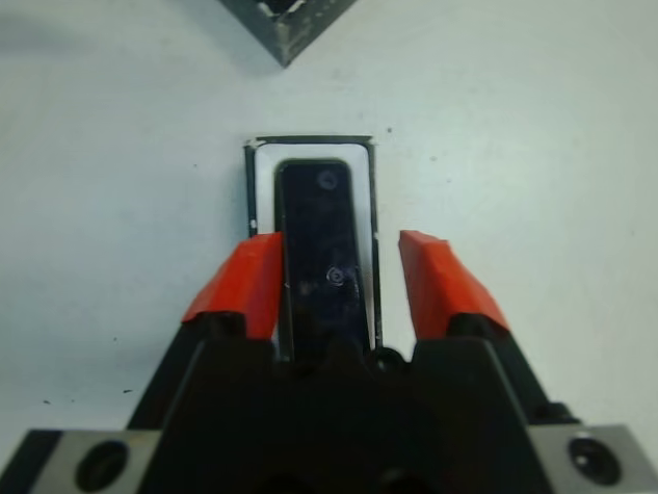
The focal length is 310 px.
Question: Let me know the depth of point (157, 290). Roughly is fine. Tell me briefly.
Answer: The range from the camera to point (157, 290) is 133 millimeters.

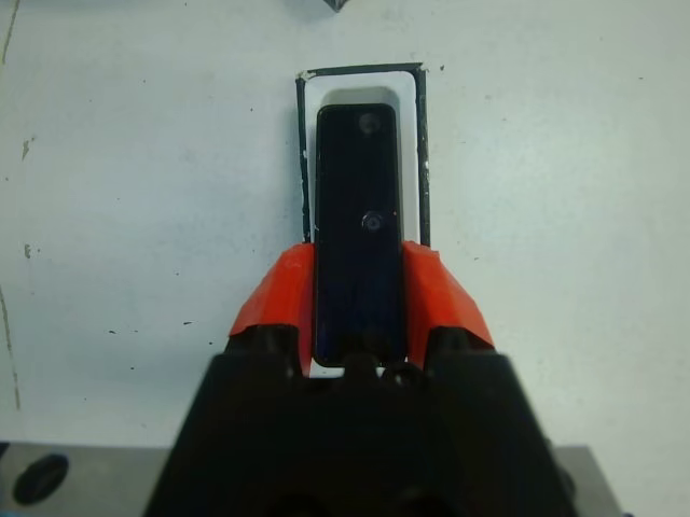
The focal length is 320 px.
Question: Let me know the depth of point (54, 320). Roughly is fine. Tell me briefly.
Answer: The range from the camera to point (54, 320) is 150 millimeters.

